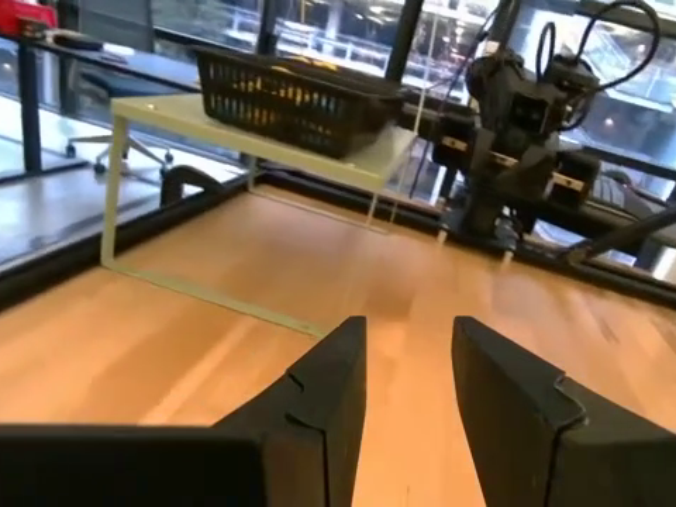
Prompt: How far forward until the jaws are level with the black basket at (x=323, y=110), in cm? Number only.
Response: 26.9

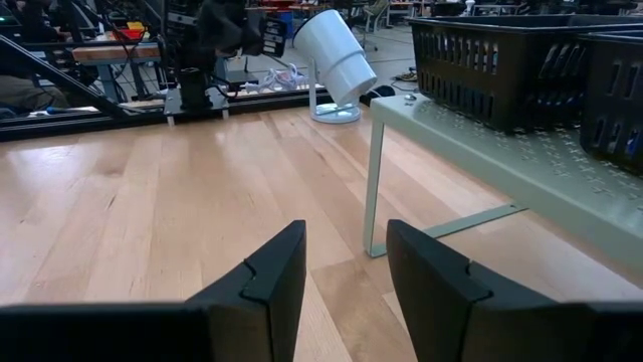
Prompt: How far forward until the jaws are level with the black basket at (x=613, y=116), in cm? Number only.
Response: 4.2

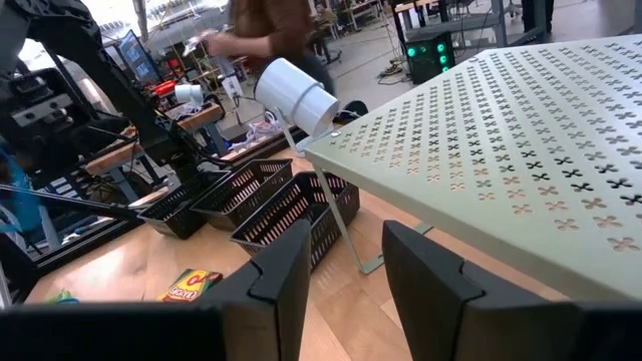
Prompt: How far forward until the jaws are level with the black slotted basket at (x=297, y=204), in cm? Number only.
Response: 34.1

